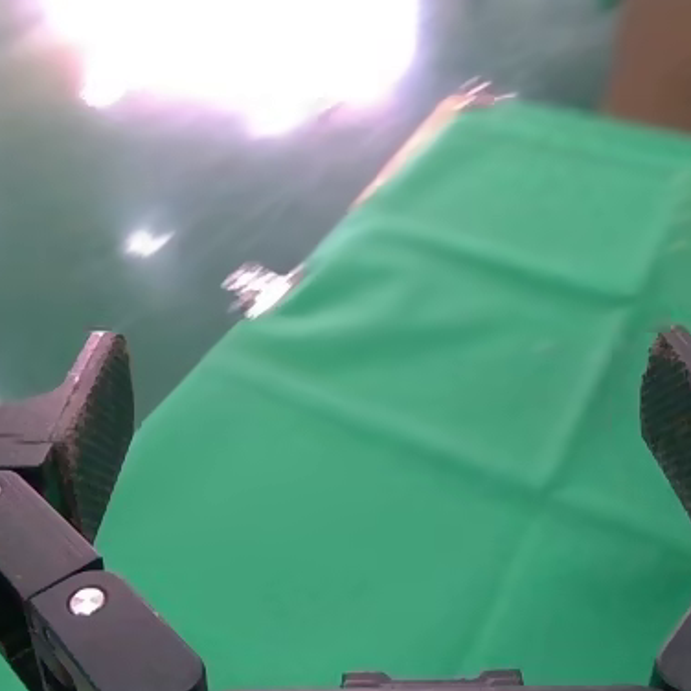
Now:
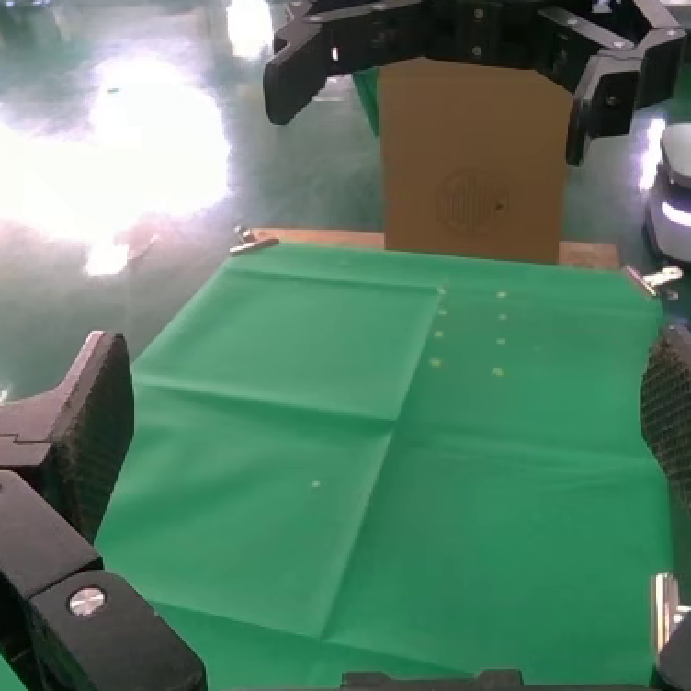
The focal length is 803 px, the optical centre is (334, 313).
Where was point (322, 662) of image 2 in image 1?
[540, 521]
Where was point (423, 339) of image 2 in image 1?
[663, 220]
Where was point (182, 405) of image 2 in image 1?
[406, 250]
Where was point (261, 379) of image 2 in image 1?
[490, 235]
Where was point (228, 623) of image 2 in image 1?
[454, 463]
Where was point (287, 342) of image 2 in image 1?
[517, 203]
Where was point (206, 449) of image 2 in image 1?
[433, 295]
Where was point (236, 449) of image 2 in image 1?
[463, 299]
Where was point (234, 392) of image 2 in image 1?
[462, 244]
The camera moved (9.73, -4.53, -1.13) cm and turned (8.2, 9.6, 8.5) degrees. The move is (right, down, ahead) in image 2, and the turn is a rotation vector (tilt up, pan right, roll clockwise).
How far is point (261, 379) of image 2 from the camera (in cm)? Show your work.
Same point in image 1: (490, 235)
Lens distortion: small
Without the rotation = (490, 235) rotated by (-8.2, -9.6, -8.5) degrees = (349, 339)
Disparity in x = 349 - 261 = 88 px
Pixels from centre = 349 - 334 = 15 px
Depth = (focal length * move right - pixels from centre * move ahead) / disparity = (803 * 9.73 - 15 * (-1.13)) / 88 = (7813.19 - (-16.95)) / 88 = 7830.14 / 88 = 89.0 cm
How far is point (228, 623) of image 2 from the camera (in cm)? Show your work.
Same point in image 1: (454, 463)
Lens distortion: small
Without the rotation = (454, 463) rotated by (-8.2, -9.6, -8.5) degrees = (351, 573)
Disparity in x = 351 - 228 = 123 px
Pixels from centre = 351 - 334 = 17 px
Depth = (focal length * move right - pixels from centre * move ahead) / disparity = (803 * 9.73 - 17 * (-1.13)) / 123 = (7813.19 - (-19.21)) / 123 = 7832.4 / 123 = 63.7 cm
